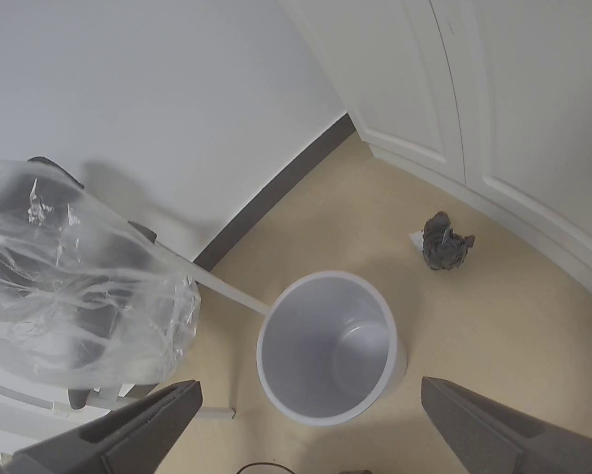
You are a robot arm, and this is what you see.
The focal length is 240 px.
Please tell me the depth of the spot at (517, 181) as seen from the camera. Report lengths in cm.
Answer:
I'd say 32 cm.
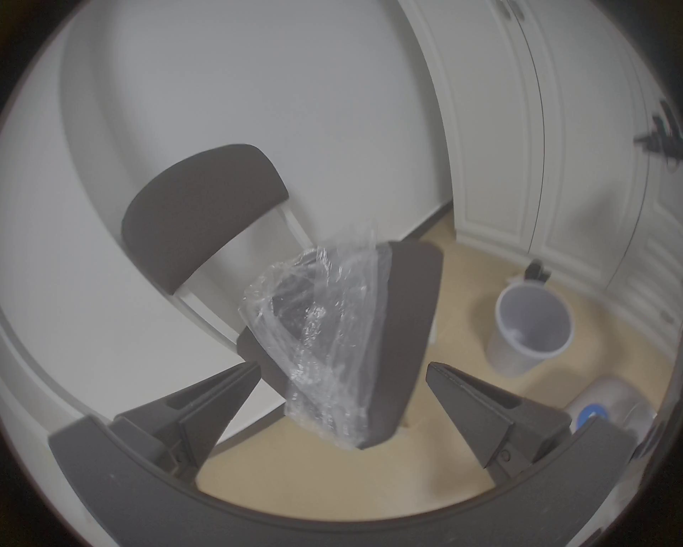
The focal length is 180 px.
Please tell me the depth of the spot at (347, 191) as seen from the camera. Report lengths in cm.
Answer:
I'd say 70 cm.
